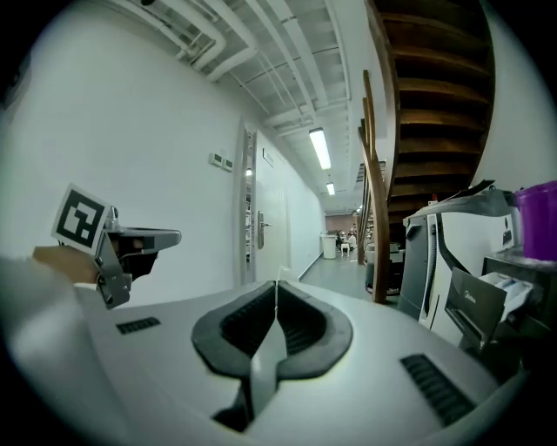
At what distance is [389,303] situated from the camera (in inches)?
46.02

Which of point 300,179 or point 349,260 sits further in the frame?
point 349,260

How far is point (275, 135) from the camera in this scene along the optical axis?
1817 millimetres

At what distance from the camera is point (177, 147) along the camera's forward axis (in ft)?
2.02

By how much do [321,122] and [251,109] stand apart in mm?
1085

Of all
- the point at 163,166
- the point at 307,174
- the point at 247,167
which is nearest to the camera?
the point at 163,166

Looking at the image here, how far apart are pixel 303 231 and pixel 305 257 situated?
1.923 ft

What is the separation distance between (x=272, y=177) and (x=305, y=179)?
1.79 m

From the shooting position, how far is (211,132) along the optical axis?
83.3 centimetres

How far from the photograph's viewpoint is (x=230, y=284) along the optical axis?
0.92m

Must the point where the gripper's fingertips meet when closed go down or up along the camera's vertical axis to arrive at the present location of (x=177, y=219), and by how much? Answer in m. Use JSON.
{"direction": "up", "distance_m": 0.047}

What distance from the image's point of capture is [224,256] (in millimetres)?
909

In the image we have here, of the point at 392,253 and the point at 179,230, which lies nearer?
the point at 179,230

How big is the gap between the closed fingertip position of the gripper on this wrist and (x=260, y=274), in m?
1.12

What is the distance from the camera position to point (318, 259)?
12.939ft

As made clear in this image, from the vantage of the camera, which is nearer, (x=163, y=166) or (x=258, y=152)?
(x=163, y=166)

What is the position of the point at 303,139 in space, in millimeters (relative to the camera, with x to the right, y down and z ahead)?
(460, -1422, 2169)

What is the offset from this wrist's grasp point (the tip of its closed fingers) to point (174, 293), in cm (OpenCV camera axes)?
(-56.1, 36.4, 44.6)

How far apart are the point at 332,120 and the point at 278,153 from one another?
1008mm

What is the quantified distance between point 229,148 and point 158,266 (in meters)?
0.99

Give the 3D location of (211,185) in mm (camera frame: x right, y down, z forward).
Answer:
(-467, -230, 848)

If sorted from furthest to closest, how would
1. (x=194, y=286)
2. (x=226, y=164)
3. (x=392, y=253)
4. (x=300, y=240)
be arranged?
(x=300, y=240), (x=392, y=253), (x=226, y=164), (x=194, y=286)

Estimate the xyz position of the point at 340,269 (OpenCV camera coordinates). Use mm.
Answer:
(1472, 1212, 2806)

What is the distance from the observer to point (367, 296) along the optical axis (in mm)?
1479

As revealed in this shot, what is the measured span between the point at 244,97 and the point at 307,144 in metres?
1.46

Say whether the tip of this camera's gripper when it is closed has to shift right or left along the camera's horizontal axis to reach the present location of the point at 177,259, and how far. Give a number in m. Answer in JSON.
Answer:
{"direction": "left", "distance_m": 0.551}

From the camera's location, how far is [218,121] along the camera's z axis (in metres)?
0.88
